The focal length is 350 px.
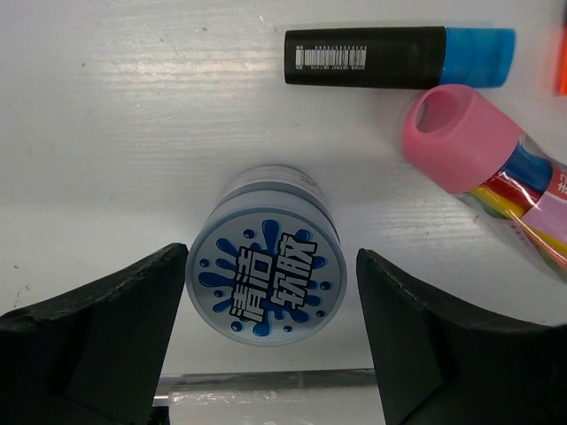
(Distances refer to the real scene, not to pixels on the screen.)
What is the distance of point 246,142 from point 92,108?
0.082 meters

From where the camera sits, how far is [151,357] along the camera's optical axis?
0.374 feet

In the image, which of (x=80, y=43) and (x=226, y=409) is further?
(x=226, y=409)

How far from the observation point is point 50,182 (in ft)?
0.636

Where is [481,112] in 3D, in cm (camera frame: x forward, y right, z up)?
(14.8, 8.5, 4.4)

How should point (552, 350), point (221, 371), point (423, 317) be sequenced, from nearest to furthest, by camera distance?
point (552, 350), point (423, 317), point (221, 371)

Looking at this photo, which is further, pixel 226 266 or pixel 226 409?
pixel 226 409

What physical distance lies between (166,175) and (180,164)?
1.1 centimetres

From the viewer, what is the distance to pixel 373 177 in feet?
0.627

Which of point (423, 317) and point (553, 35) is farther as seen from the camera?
point (553, 35)

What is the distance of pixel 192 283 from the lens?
0.137 m

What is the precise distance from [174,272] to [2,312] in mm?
170

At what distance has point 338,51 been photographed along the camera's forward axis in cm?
15.8

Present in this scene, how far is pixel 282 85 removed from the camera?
175 mm

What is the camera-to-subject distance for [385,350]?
10.5 centimetres

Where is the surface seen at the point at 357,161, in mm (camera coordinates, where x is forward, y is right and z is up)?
(188, 40, 29)

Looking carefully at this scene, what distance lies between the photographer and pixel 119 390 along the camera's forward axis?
0.302ft

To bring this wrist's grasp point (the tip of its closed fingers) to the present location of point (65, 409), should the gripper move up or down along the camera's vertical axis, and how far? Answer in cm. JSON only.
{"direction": "down", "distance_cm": 2.4}

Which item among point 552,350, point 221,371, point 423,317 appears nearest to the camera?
point 552,350

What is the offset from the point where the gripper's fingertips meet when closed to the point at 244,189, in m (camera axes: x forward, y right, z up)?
(0.001, -0.011, 0.028)

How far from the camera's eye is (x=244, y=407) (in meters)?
0.243

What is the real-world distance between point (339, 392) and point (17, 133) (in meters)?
0.253

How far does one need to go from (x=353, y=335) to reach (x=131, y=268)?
162 millimetres

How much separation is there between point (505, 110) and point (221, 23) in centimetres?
15.0

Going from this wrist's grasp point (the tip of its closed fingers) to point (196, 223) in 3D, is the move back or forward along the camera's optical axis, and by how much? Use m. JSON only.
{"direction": "forward", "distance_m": 0.052}

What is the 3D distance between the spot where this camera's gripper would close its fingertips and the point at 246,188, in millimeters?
30

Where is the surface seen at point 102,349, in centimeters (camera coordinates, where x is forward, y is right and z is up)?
(8.4, -4.4, -3.2)
